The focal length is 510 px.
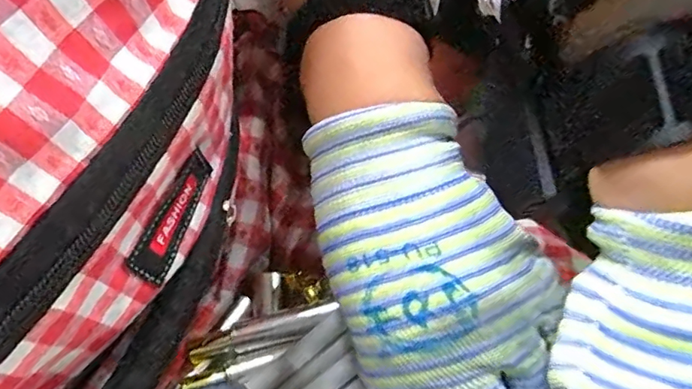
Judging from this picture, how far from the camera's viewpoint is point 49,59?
0.133m

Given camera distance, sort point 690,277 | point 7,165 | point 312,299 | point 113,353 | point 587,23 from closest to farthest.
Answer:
1. point 7,165
2. point 690,277
3. point 587,23
4. point 113,353
5. point 312,299

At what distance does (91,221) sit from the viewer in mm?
154

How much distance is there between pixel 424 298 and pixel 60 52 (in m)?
0.129

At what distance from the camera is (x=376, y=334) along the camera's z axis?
6.83 inches

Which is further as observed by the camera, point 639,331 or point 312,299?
point 312,299

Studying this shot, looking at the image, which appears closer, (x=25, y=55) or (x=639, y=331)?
(x=25, y=55)

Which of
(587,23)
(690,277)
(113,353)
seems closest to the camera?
(690,277)

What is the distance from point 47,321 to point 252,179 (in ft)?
0.401

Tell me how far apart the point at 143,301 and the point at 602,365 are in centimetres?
15.8

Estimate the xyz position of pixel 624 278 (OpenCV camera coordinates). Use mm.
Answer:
(89, 27, 165)

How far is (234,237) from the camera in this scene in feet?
0.821

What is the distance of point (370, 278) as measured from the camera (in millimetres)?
176

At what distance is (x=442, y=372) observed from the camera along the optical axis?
0.170 m

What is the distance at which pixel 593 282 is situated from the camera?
171 mm

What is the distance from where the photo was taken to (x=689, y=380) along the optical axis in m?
0.146

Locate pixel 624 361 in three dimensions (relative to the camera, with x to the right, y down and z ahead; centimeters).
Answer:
(8.4, 5.0, 15.4)

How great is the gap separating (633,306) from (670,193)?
0.119ft

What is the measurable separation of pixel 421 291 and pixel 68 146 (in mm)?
115

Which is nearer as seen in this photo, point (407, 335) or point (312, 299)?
point (407, 335)

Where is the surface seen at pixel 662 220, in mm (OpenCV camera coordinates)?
(95, 8, 154)

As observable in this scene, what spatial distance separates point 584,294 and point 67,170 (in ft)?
0.534

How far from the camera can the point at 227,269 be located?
249mm
